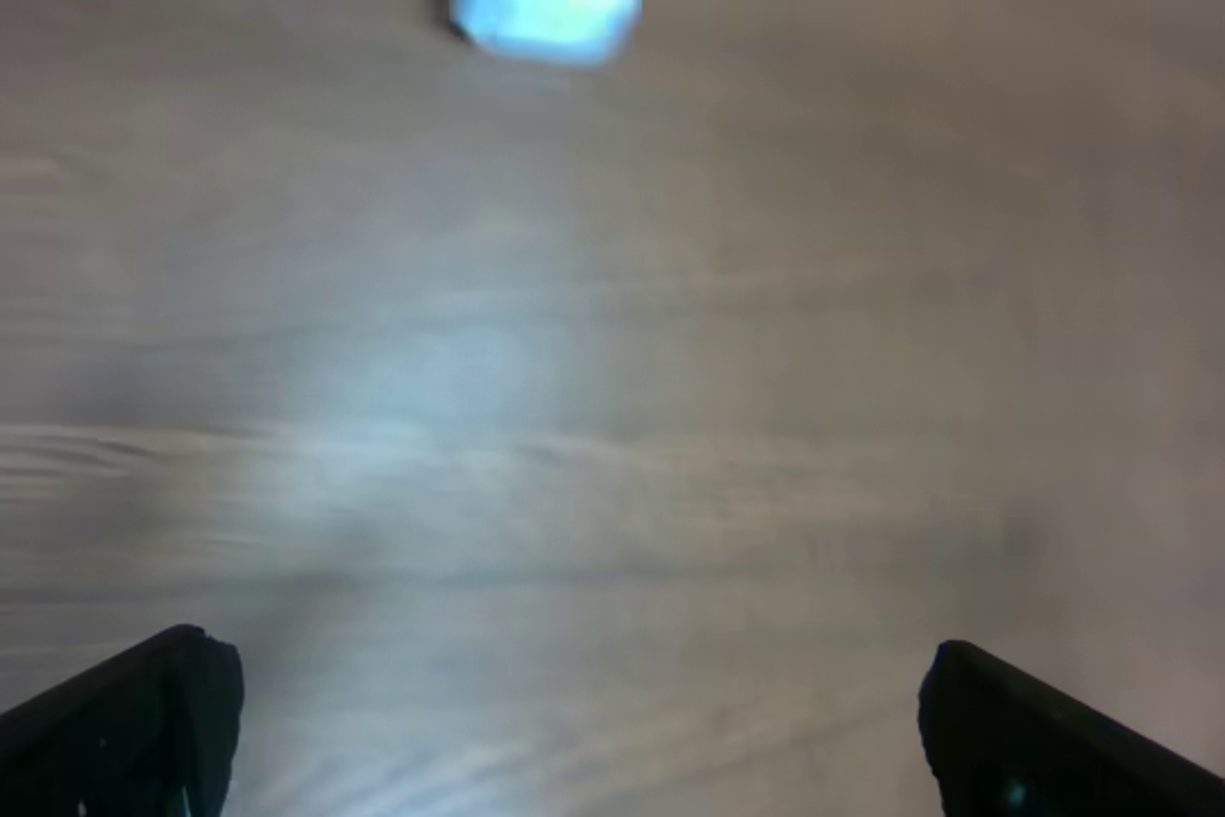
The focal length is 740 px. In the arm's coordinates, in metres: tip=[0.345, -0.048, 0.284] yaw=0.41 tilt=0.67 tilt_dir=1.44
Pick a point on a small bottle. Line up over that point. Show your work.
Small bottle: at (572, 32)
Going straight down, the gripper lands at: (344, 536)
Offset right in the image ≈ 0.109 m
Offset up in the image ≈ 0.283 m
Image right, in the arm's axes = (cos(yaw), sin(yaw)) = (cos(0.41), sin(0.41)) = (0.917, 0.399)
Image up, in the arm's axes = (-sin(yaw), cos(yaw)) = (-0.399, 0.917)
Move = offset right * image right + offset up * image up = 0.109 * (0.917, 0.399) + 0.283 * (-0.399, 0.917) = (-0.013, 0.303) m
Goal = tip + move = (0.345, -0.048) + (-0.013, 0.303) = (0.332, 0.255) m
Length of the move = sqrt((-0.013)^2 + 0.303^2) = 0.303 m
Lined up before the move (within 0.02 m)? 0.303 >= 0.02, so no
